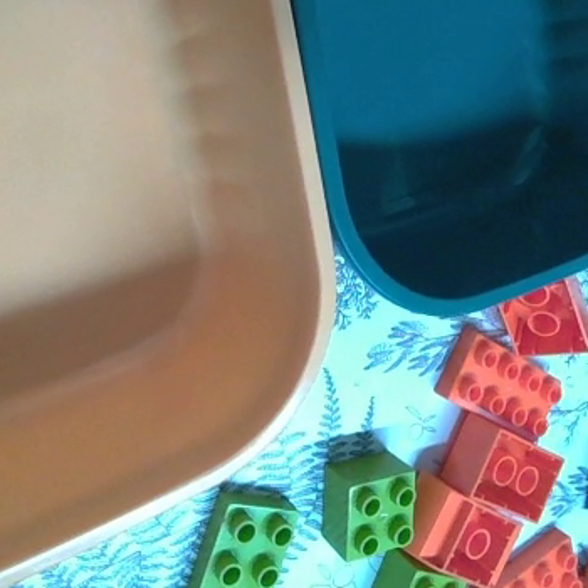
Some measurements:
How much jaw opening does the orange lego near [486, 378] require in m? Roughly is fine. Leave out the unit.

0.03

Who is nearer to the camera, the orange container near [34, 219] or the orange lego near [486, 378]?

orange container

